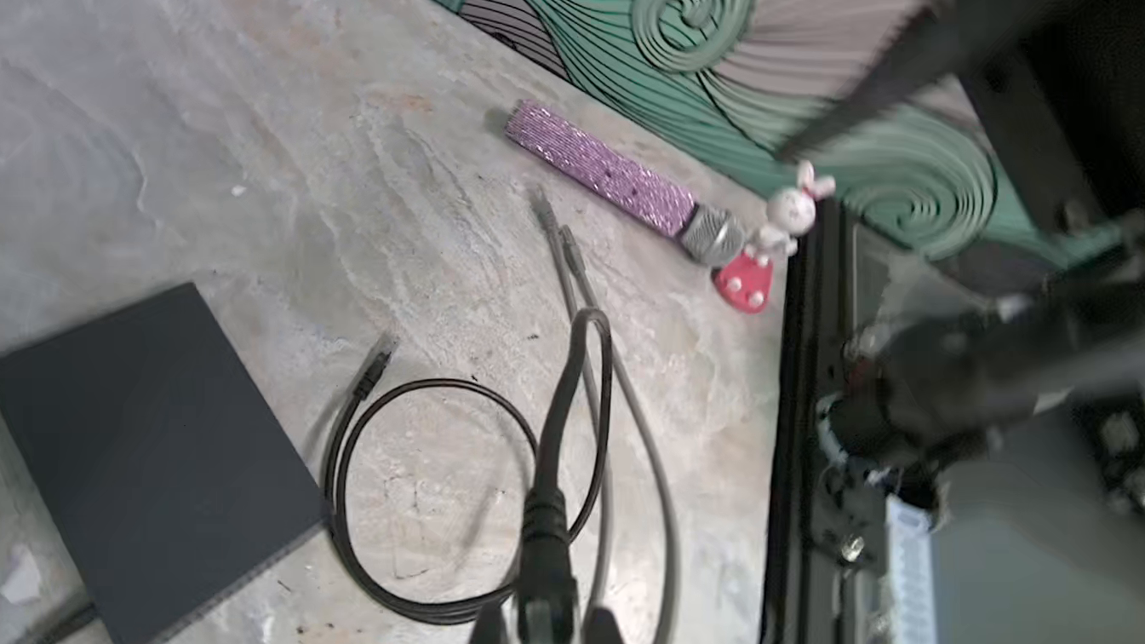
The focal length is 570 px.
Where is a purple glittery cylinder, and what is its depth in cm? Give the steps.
Location: (661, 202)
Edge pixels: (513, 116), (688, 220)
Span in the image = √((688 - 513)² + (220 - 116)²) = 204 px
Physical span ≈ 18.2 cm
Distance from the camera = focal length × physical span / span in the image = 570 × 18.2 / 204 = 50.9 cm
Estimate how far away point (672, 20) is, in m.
0.62
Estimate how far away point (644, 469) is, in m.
0.42
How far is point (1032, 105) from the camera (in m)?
0.15
